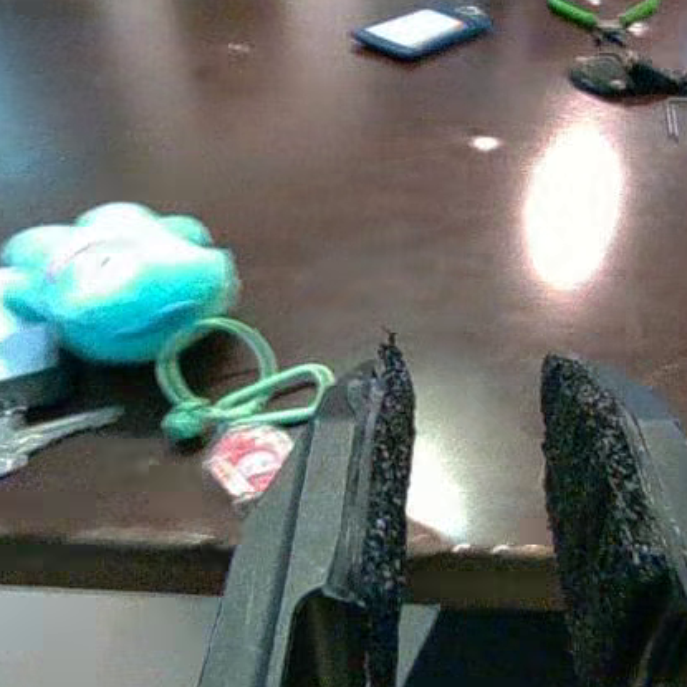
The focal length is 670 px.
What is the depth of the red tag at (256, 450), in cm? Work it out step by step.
Actual size ≈ 2.5 cm
Edges: (219, 484), (279, 430)
Size in pixels = √((279 - 219)² + (484 - 430)²) = 81 px
Distance = focal length · actual size / size in pixels = 670 · 2.5 / 81 = 20.7 cm
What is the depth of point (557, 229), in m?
0.330
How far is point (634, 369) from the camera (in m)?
0.247
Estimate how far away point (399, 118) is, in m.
0.450
